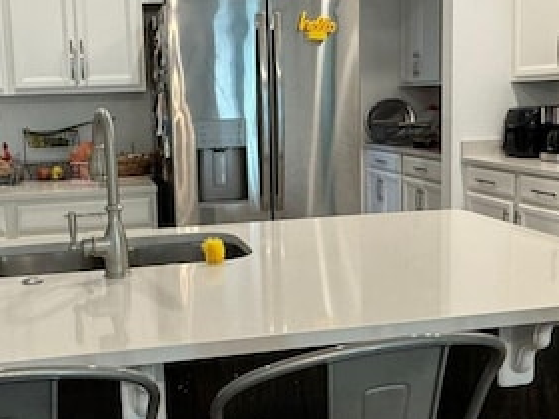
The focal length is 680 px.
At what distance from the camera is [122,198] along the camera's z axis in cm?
333

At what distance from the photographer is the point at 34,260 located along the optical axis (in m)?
1.96

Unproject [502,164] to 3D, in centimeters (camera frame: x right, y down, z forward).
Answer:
(120, -25, 383)

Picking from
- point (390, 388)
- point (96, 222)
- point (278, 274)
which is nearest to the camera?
point (390, 388)

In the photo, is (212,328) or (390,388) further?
(212,328)

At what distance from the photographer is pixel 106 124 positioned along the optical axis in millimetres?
1606

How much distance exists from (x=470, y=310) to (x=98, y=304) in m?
0.71

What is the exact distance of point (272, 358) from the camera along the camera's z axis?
4.73ft

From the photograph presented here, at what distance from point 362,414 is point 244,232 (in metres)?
1.15

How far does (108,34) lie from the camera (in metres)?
3.41

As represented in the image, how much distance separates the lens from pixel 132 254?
2061mm

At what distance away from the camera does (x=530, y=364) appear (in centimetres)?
146

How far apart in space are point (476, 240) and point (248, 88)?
1700 mm

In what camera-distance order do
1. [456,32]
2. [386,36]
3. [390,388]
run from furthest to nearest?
[386,36], [456,32], [390,388]

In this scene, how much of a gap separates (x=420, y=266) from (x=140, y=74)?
2320mm

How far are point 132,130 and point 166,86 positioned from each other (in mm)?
734

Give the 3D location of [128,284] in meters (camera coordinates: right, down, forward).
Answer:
(-0.34, 0.17, 1.49)

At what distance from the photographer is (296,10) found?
3.29 meters

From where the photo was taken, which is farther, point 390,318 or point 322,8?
point 322,8

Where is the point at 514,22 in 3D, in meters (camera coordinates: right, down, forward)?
(1.40, -1.13, 4.21)

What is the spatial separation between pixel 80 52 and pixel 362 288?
2482mm

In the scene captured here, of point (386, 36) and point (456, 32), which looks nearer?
point (456, 32)

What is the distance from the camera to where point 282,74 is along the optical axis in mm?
3302
